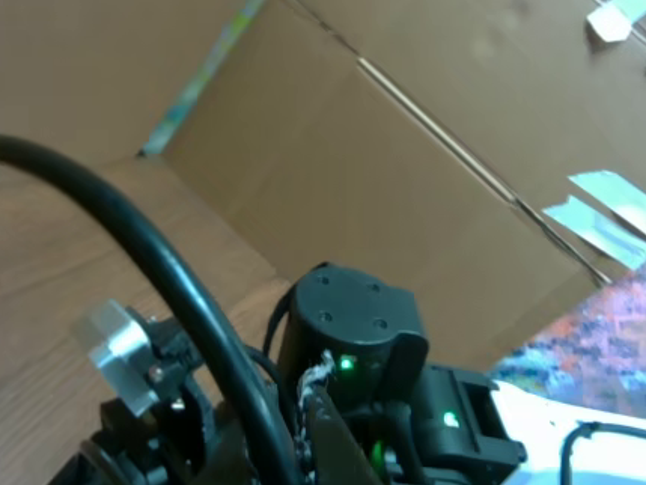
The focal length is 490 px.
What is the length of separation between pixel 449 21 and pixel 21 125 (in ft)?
2.31

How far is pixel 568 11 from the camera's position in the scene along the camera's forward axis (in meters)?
0.80

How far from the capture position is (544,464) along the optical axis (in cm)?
30.1

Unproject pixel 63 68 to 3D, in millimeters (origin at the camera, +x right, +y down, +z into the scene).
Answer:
(-352, -236, 637)

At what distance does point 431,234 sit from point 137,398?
2.682ft

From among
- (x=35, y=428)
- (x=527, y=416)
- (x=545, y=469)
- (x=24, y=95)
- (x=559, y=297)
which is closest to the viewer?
(x=545, y=469)

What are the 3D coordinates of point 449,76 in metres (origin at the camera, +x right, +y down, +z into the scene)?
(0.223, -0.296, 0.875)

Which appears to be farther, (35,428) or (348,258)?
(348,258)

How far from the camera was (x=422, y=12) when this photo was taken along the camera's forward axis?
86.0cm

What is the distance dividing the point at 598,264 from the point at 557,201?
0.443ft

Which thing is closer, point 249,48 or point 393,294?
point 393,294

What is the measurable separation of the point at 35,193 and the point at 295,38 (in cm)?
54.6

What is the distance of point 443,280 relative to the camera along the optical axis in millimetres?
978

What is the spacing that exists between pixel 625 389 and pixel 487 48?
0.67 meters

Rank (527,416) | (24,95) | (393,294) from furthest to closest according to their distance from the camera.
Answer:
(24,95)
(527,416)
(393,294)

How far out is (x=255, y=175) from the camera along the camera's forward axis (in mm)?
1031

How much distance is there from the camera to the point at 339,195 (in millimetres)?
991

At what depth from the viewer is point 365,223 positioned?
0.99 meters

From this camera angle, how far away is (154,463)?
0.22 metres

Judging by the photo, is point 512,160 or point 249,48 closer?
point 512,160

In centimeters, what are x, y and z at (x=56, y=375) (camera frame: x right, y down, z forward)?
(-31.6, 15.8, 56.2)

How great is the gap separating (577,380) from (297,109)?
75.2cm

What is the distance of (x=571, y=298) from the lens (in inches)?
36.31
